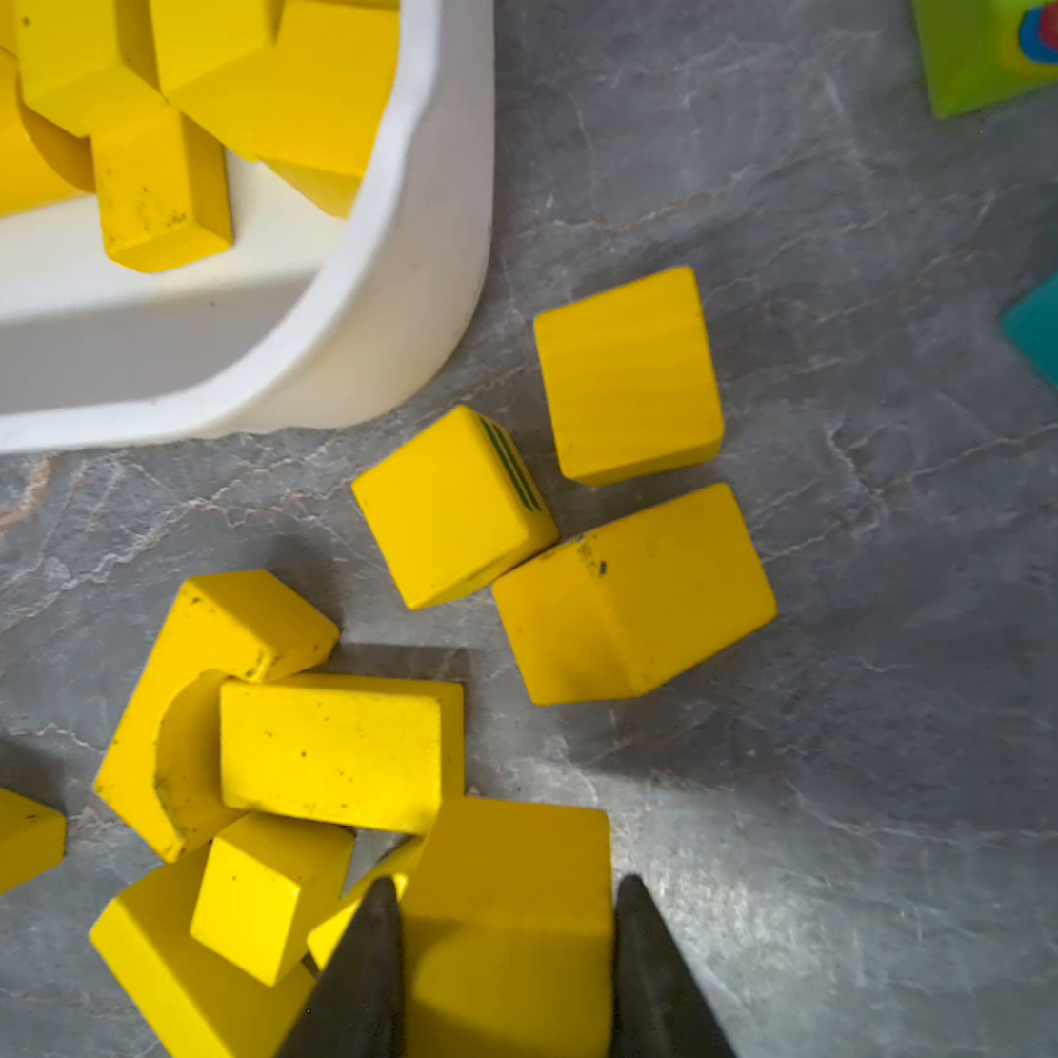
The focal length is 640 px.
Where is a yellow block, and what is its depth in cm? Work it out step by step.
Pixel: (628, 363)
Endpoints: (546, 396), (711, 362)
Apparent span = √((711 − 546)² + (396 − 362)²) = 168 px
Physical span ≈ 2.9 cm
Distance = focal length × physical span / apparent span = 640 × 2.9 / 168 = 11.0 cm
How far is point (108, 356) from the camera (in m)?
0.185
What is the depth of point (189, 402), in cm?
9.8
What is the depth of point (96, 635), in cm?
19.4
